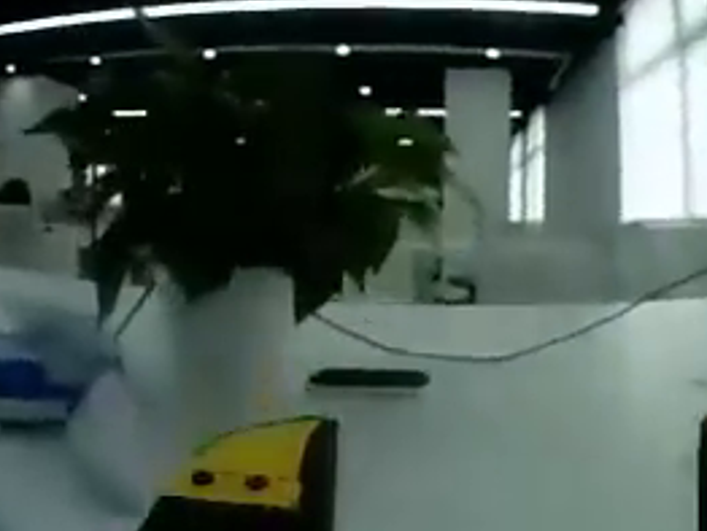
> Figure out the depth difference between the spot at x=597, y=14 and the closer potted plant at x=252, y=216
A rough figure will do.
3711 mm
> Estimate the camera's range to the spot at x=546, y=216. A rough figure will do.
5974 mm
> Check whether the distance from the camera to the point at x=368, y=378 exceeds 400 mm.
yes
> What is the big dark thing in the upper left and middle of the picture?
It is a leafy plant.
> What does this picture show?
A blurry indoor view of a leafy plant in a pale pot on a white surface, with a yellow and black object in front and bright windows to the right.
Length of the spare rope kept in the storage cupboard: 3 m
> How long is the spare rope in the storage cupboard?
The spare rope is 3 m long.
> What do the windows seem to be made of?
They seem to be made of glass panes set in frames.
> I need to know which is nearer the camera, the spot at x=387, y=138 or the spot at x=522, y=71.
the spot at x=387, y=138
